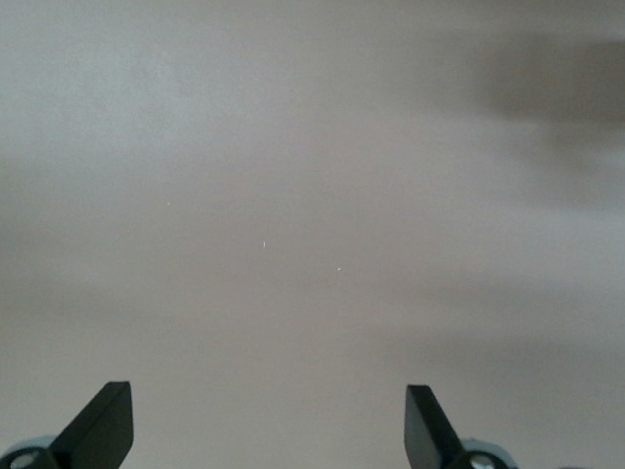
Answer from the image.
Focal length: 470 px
What's the spatial distance between the spot at pixel [65, 414] and the spot at pixel [329, 423]? [cm] Answer in JSON. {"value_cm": 36.2}
Estimate the real-world distance between the spot at pixel [28, 140] and the spot at pixel [365, 53]. [cm] Answer in JSON. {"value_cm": 43.7}
Camera-to-spot at pixel [157, 420] range? [cm] Answer in JSON. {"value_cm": 63.0}
i need the depth for the spot at pixel [365, 53]
[cm] Answer in JSON. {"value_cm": 54.9}
Less than 30 centimeters between the lens and the spot at pixel [65, 414]? Answer in JSON. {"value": false}
Let me know the depth of the spot at pixel [614, 434]. [cm] Answer in JSON. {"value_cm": 60.5}
is the spot at pixel [329, 423] closer than 28 centimeters to the camera
Answer in JSON. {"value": false}
